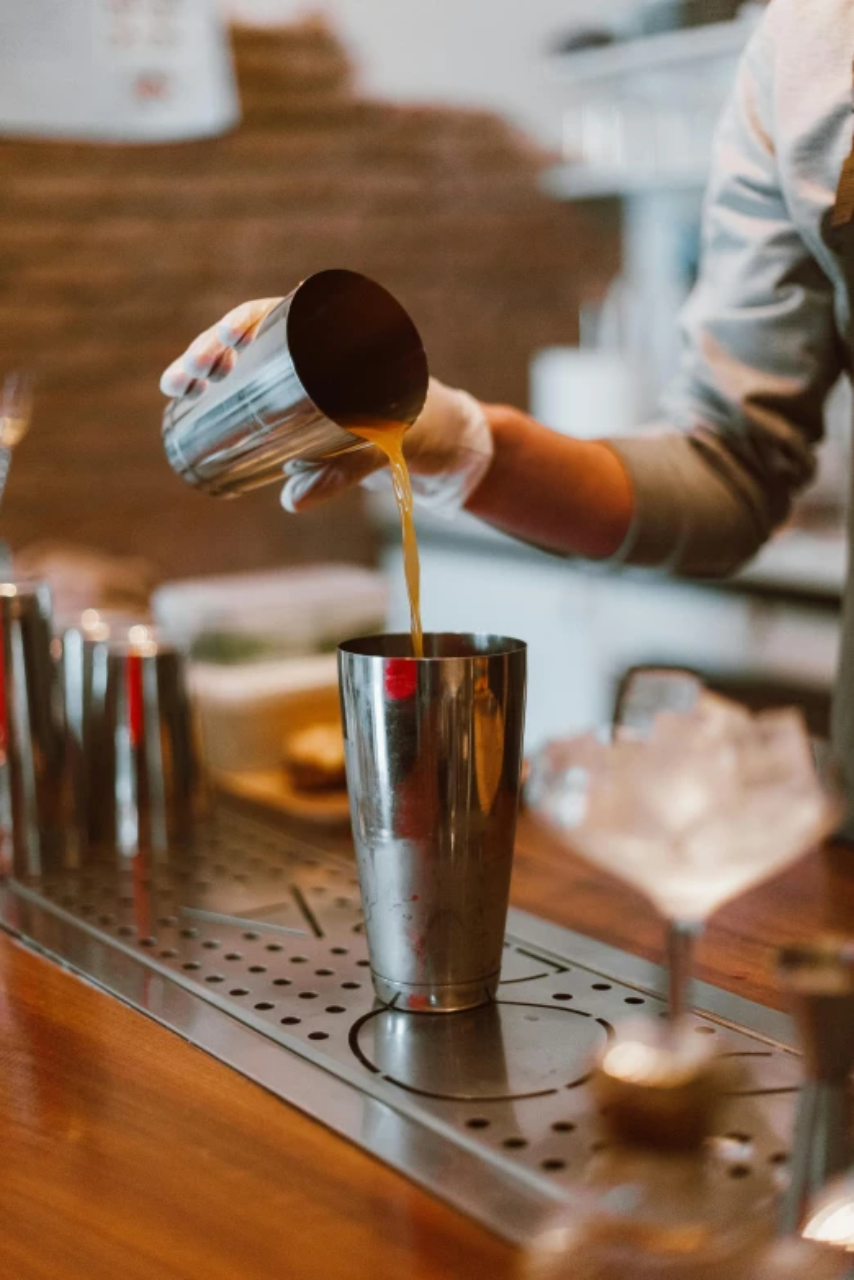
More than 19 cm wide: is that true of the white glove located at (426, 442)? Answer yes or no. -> No.
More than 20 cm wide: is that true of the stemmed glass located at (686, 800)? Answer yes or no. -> No.
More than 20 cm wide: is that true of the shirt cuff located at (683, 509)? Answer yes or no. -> No.
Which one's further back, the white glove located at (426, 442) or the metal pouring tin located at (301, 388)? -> The white glove.
